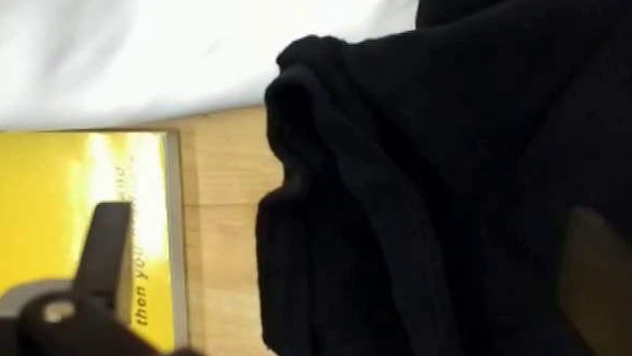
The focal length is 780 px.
<question>Compute the norm of the vector from the surface at (540,46) to the surface at (251,37). Use cm.</question>
<answer>12.1</answer>
<question>Guess how far the surface at (630,52) is from the lens. Use cm.</question>
<answer>24.3</answer>
<question>In terms of depth, which comes first from the camera: the surface at (274,27) or the surface at (38,165)?</question>
<answer>surface at (274,27)</answer>
<question>ok so the surface at (92,291) and the surface at (540,46), which one is further away from the camera in this shot</question>
<answer>surface at (540,46)</answer>
<question>Checking: how far is the surface at (251,37) from my camera right now? Use cm.</question>
<answer>32.1</answer>
<question>What's the depth of the surface at (174,101) in this frame? Use cm.</question>
<answer>33.2</answer>
<question>The surface at (274,27) from the surface at (38,165), distance? Use cm.</question>
<answer>14.3</answer>
